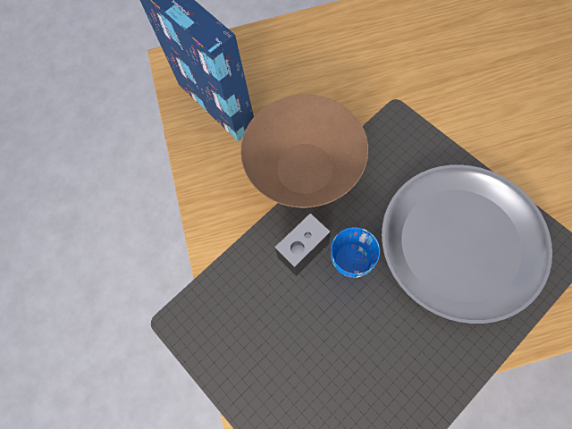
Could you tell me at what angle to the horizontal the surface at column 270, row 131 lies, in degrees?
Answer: about 53 deg
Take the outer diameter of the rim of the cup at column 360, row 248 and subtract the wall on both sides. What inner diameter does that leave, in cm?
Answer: about 6 cm
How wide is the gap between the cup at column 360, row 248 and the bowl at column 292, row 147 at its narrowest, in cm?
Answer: about 4 cm
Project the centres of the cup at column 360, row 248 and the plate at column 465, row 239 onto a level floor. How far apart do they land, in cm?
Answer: about 15 cm
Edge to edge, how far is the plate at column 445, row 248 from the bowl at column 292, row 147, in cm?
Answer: about 6 cm
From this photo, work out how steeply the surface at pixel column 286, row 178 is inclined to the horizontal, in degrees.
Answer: about 1 deg
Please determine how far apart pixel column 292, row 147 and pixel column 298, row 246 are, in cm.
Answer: about 17 cm
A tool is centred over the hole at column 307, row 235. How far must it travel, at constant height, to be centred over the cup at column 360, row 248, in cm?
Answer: about 6 cm
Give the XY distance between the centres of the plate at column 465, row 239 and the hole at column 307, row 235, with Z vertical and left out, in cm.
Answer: about 21 cm
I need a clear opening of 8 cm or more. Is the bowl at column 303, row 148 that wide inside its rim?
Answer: yes
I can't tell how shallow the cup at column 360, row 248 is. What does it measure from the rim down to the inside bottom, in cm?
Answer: about 5 cm
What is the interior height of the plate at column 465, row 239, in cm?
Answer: about 2 cm
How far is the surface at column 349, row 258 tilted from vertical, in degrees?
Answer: about 90 deg
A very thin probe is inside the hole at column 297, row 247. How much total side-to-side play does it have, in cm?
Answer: about 2 cm
